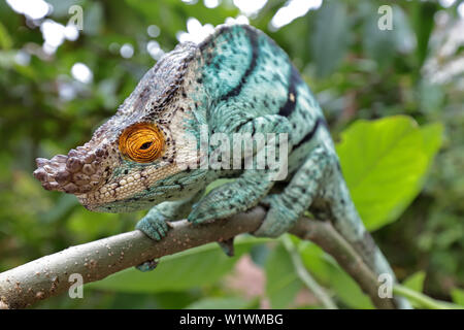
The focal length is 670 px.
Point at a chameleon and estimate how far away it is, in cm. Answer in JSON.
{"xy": [229, 108], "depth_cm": 24.2}
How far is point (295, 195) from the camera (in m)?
0.256
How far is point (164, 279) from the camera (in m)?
0.320
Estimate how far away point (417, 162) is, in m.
0.337
